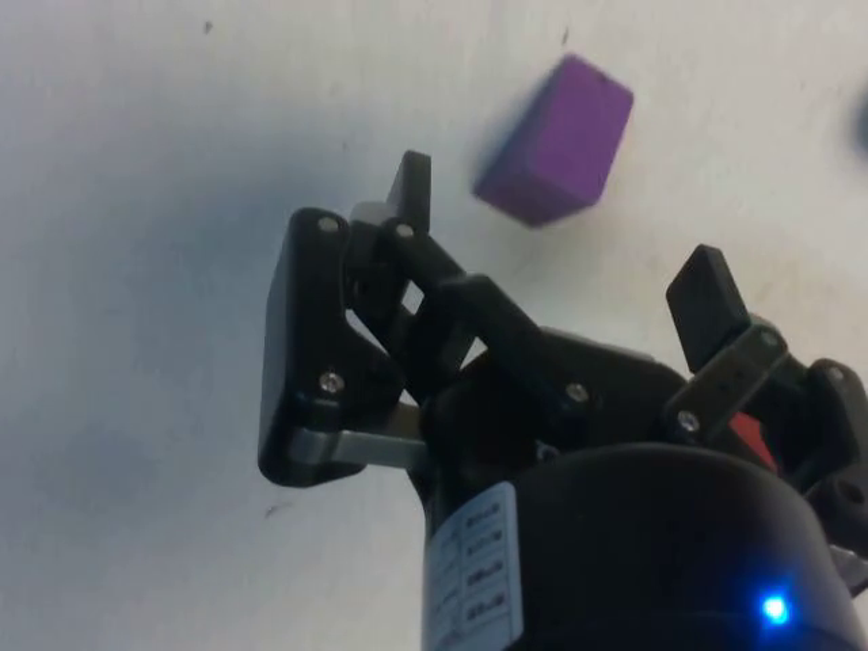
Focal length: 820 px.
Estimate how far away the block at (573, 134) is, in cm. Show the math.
True size ~ 5.7 cm
Opposite edges: (517, 218), (611, 79)
Size in pixels = sqrt((611 - 517)**2 + (218 - 79)**2) = 168 px
Depth = focal length * true size / size in pixels = 820 * 5.7 / 168 = 27.8 cm
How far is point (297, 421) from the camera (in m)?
0.142
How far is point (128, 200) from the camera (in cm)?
29.4
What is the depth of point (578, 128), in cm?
26.5
